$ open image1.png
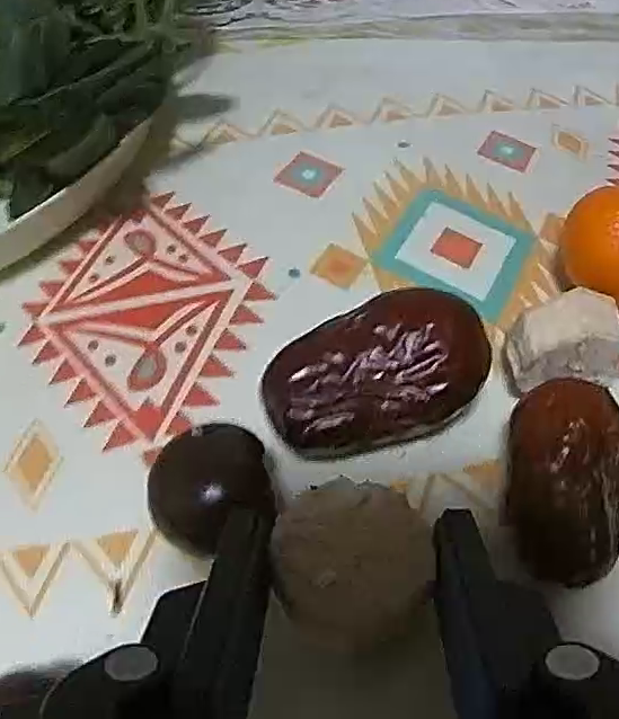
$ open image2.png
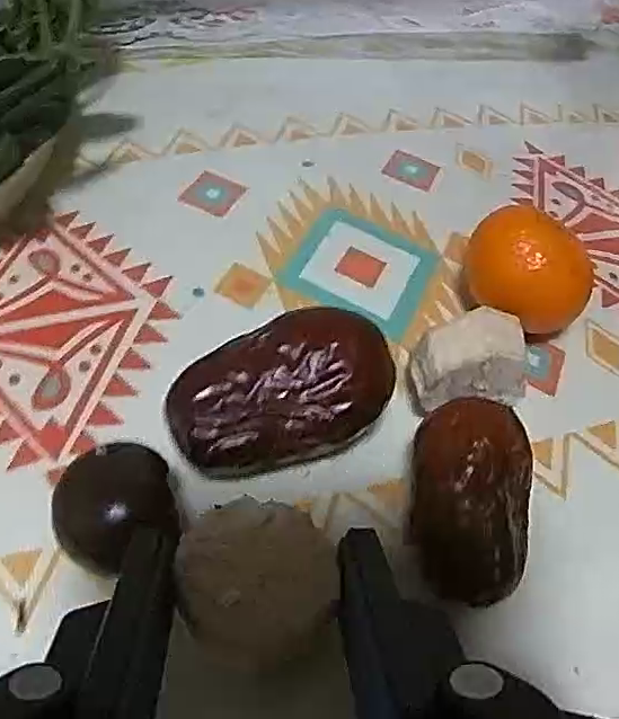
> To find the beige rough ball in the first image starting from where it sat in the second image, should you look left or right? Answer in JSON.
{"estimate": "right"}
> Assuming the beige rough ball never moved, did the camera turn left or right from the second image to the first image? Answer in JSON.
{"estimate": "left"}
